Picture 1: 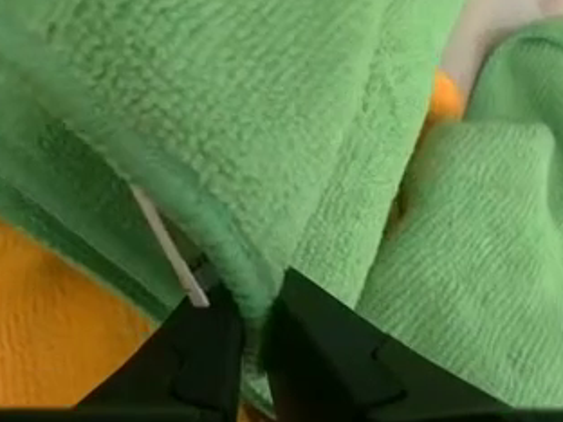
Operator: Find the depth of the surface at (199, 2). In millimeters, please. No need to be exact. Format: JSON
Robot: {"value_mm": 91}
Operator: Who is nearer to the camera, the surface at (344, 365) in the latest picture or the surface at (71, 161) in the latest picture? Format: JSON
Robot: {"value": "surface at (344, 365) in the latest picture"}
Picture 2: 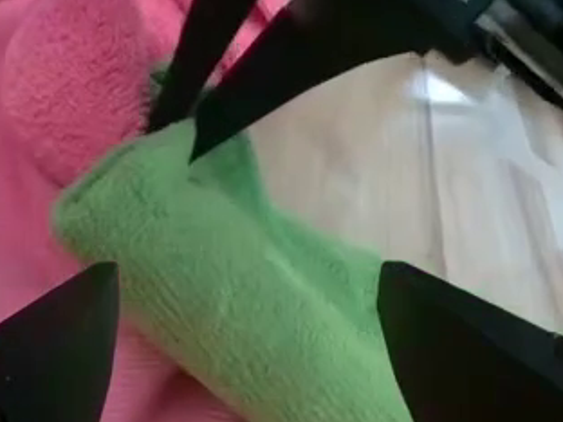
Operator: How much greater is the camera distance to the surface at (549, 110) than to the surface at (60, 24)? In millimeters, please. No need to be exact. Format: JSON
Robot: {"value_mm": 350}
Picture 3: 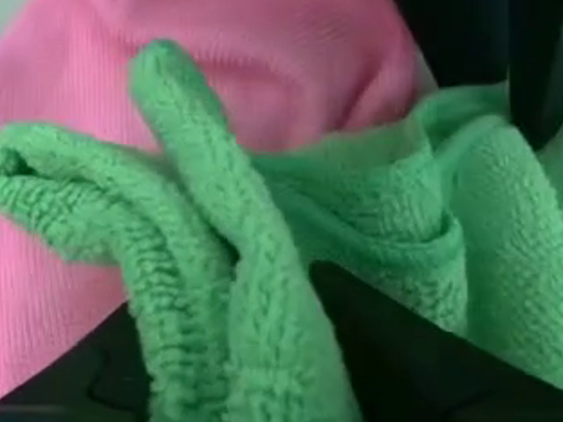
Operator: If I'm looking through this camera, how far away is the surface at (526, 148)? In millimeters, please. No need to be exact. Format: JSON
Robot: {"value_mm": 132}
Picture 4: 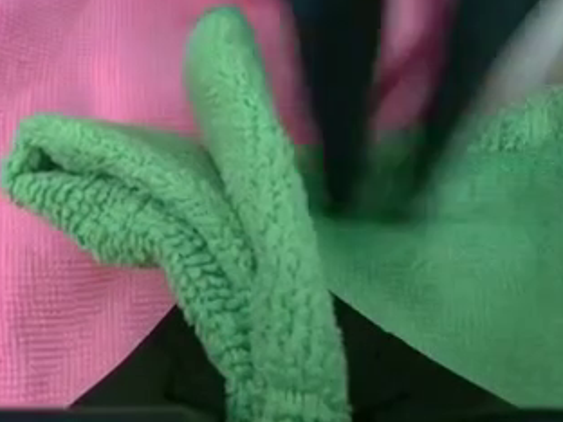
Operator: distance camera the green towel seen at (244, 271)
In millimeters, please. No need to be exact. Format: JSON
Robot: {"value_mm": 88}
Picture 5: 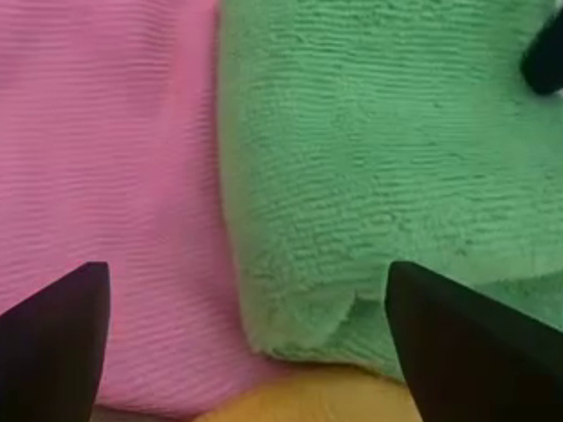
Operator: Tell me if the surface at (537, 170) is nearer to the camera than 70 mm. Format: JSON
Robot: {"value": false}
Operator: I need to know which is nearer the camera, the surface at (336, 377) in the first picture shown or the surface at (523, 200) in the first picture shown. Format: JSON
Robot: {"value": "surface at (336, 377) in the first picture shown"}
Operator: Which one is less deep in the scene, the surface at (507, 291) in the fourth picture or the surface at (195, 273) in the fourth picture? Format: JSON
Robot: {"value": "surface at (195, 273) in the fourth picture"}
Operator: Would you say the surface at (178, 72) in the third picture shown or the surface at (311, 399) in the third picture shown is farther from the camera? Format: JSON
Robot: {"value": "surface at (178, 72) in the third picture shown"}
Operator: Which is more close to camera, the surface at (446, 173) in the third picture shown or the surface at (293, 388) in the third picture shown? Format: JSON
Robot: {"value": "surface at (293, 388) in the third picture shown"}
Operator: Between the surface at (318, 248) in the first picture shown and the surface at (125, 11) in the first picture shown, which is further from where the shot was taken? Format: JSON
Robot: {"value": "surface at (318, 248) in the first picture shown"}
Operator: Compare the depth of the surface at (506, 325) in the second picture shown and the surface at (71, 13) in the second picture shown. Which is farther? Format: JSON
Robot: {"value": "surface at (71, 13) in the second picture shown"}
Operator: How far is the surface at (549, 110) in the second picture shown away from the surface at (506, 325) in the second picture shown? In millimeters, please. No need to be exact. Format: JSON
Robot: {"value_mm": 462}
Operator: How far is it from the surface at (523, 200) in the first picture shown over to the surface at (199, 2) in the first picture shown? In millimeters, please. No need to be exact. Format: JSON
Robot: {"value_mm": 125}
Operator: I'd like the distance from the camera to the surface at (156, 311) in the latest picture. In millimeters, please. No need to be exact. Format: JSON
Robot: {"value_mm": 140}
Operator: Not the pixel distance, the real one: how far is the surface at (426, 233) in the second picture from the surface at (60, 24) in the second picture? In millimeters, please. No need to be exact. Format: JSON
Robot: {"value_mm": 200}
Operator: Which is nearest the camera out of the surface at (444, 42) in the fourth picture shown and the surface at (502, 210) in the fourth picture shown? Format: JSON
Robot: {"value": "surface at (444, 42) in the fourth picture shown"}
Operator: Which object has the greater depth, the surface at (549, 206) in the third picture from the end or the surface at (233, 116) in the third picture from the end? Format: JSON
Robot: {"value": "surface at (233, 116) in the third picture from the end"}
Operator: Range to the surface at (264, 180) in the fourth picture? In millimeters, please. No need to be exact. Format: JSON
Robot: {"value_mm": 93}
